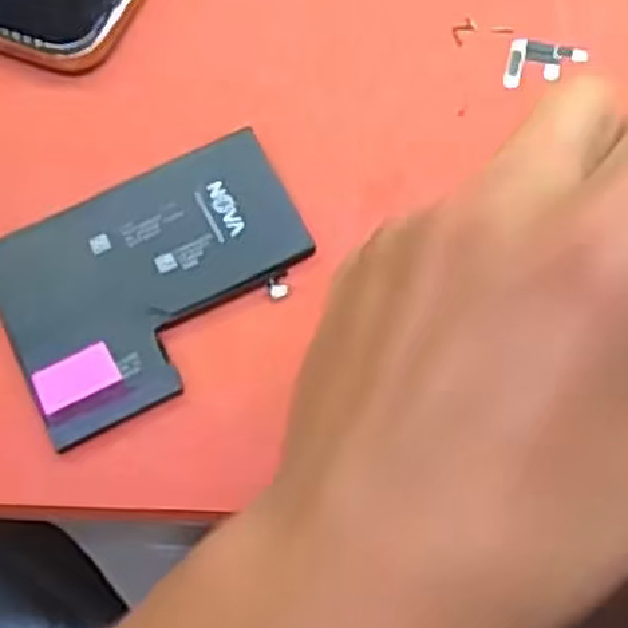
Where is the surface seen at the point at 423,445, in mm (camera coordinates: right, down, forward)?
(19, 23, 167)

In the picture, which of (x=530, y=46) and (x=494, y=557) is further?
(x=530, y=46)

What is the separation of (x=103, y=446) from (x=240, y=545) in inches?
3.89

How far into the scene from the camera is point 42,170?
29.7cm

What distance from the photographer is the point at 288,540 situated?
179 mm

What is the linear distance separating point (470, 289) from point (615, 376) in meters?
0.029

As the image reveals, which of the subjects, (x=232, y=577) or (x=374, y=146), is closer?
(x=232, y=577)

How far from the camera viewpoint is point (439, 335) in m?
0.169

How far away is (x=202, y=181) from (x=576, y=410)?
0.166m

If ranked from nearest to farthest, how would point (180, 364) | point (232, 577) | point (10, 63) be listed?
point (232, 577)
point (180, 364)
point (10, 63)

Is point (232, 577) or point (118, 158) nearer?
point (232, 577)

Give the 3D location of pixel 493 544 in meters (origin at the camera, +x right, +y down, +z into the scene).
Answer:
(0.031, 0.039, 0.162)

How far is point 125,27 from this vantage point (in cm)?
31.4

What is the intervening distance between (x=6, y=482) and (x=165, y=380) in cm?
4.8

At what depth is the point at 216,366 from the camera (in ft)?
0.910

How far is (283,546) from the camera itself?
17.8cm

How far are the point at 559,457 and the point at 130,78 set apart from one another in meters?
0.207

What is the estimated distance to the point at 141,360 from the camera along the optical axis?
27.8 centimetres

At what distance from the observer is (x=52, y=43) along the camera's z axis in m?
0.308

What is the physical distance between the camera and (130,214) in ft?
0.958

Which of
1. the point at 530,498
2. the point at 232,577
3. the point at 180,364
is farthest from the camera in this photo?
the point at 180,364

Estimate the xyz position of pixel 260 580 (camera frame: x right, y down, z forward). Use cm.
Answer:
(-0.9, 4.8, 17.8)

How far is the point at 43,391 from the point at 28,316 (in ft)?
0.076
